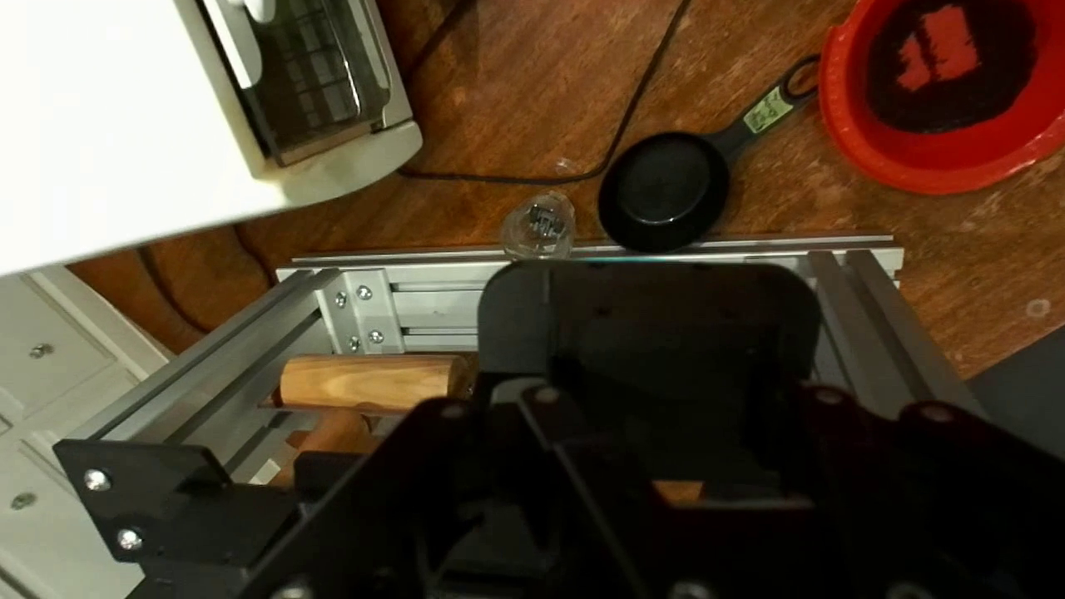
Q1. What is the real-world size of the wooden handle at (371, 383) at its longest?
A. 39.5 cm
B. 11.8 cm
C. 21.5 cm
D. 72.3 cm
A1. B

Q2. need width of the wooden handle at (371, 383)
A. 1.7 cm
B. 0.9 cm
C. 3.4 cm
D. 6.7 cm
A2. C

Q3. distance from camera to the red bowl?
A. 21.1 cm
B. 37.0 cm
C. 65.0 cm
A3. B

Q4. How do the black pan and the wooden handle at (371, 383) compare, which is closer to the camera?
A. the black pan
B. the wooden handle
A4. B

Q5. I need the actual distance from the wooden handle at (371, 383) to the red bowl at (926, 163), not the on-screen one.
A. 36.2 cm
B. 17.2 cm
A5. A

